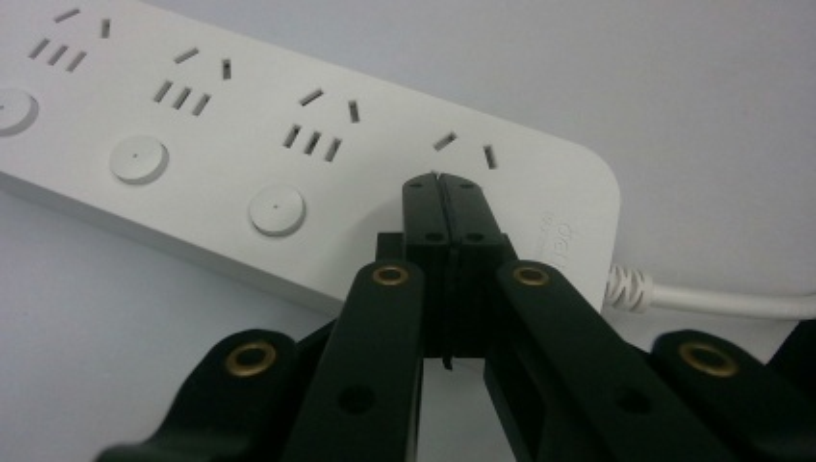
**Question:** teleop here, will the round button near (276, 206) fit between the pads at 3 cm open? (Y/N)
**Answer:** Y

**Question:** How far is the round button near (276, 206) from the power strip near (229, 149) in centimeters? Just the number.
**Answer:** 2.4

